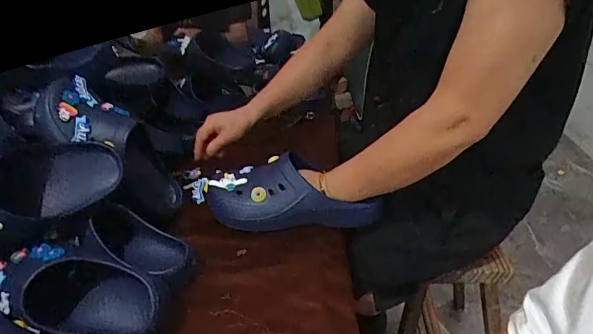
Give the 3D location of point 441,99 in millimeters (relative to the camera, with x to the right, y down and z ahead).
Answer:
(181, -84, 525)

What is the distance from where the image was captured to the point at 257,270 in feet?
2.002

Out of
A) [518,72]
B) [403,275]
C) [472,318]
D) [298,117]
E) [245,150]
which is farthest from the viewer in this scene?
[472,318]

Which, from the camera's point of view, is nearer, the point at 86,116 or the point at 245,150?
the point at 86,116

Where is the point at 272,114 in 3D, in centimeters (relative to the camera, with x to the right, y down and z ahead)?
(-5.2, -11.1, 88.6)

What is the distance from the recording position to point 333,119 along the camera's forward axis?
1.134 meters

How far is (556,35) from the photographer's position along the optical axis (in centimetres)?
48.9

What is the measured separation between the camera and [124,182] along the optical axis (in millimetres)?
684

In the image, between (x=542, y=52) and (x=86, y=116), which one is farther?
(x=86, y=116)

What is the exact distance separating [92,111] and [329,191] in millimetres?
405

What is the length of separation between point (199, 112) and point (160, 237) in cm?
62.2

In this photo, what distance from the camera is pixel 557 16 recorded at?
47.7 centimetres

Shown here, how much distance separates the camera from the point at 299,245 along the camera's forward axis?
64.7 cm

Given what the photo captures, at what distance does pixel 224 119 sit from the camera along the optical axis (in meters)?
0.812

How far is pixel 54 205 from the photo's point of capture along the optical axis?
24.41 inches

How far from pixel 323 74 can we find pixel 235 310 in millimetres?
801

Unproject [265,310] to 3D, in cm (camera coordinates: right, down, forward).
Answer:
(-4.1, 18.7, 54.9)

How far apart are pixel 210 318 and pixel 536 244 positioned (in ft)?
5.064

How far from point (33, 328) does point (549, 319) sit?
0.534 metres

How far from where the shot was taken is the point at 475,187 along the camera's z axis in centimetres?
66.1

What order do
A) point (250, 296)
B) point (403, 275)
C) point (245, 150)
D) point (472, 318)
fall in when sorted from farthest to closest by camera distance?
1. point (472, 318)
2. point (245, 150)
3. point (403, 275)
4. point (250, 296)

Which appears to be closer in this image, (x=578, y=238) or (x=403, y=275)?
(x=403, y=275)

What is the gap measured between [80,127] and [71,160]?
2.73 inches
